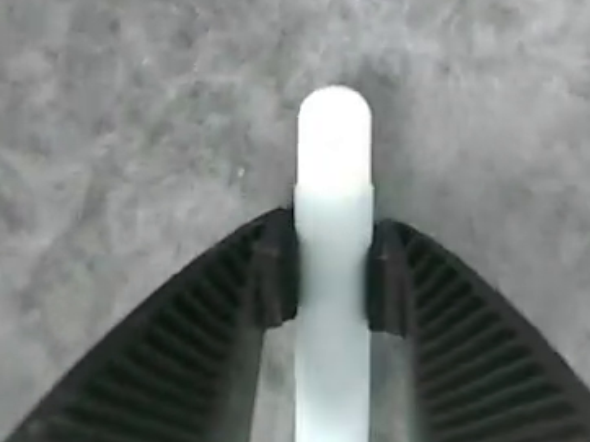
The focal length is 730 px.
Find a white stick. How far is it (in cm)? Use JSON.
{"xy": [334, 142], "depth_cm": 12.3}
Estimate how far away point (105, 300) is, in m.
0.13
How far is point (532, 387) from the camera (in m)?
0.09
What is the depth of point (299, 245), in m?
0.12
